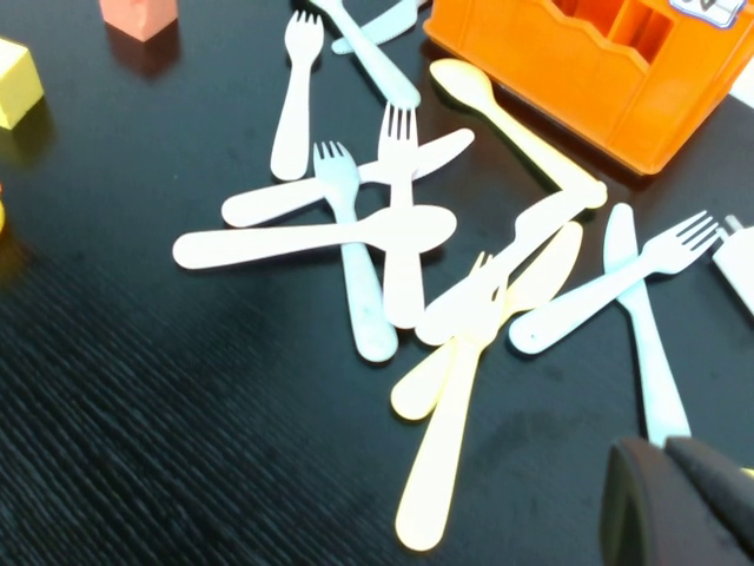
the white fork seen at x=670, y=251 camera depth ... 16.8 inches.
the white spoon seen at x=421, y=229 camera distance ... 16.0 inches.
